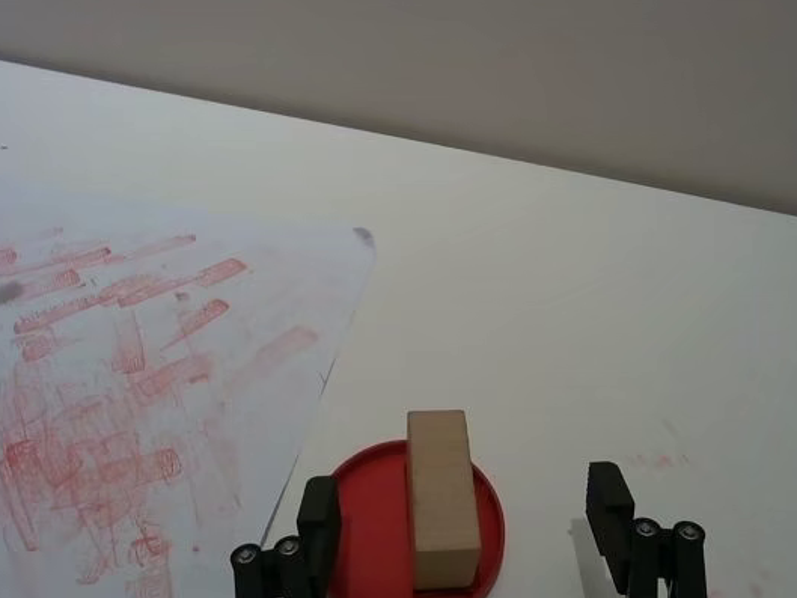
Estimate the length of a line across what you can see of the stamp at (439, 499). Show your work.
Actual size ≈ 1.8 cm
Endpoints: (409, 501), (474, 498)
Size in pixels = √((474 − 409)² + (501 − 498)²) = 65 px
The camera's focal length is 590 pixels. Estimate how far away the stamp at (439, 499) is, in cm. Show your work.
Depth = focal length × actual size ÷ size in pixels = 590 × 1.8 ÷ 65 = 16.3 cm
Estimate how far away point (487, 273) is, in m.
0.28
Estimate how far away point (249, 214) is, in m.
0.30
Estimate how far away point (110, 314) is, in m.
0.25
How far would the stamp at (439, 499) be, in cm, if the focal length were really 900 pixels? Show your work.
Depth = focal length × actual size ÷ size in pixels = 900 × 1.8 ÷ 65 = 24.9 cm
